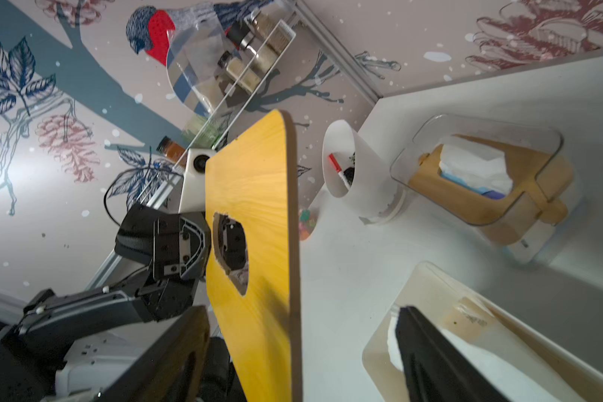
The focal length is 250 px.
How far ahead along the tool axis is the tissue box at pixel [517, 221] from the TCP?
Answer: Approximately 14.4 cm.
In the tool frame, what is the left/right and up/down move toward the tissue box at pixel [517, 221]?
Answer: The sideways and vertical offset from the gripper's axis to the tissue box at pixel [517, 221] is 21.5 cm to the right and 6.3 cm down.
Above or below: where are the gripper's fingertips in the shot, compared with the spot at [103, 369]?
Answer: The gripper's fingertips appear above the spot at [103, 369] in the shot.
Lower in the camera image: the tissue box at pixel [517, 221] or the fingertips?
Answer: The fingertips are lower in the camera image.
